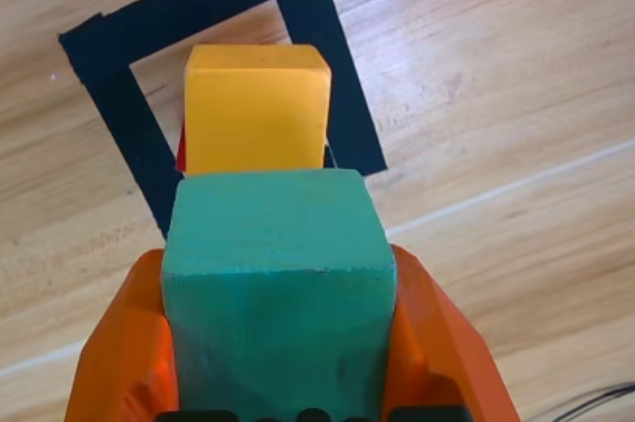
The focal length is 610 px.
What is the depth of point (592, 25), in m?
0.234
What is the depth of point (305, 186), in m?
0.128
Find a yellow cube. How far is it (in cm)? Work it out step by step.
Pixel: (255, 98)
Edge pixels: (185, 110), (328, 110)
Span in the image = 328 − 185 = 143 px
True span ≈ 3.9 cm
Depth = focal length × true span / span in the image = 610 × 3.9 / 143 = 16.6 cm
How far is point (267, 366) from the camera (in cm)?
11.8
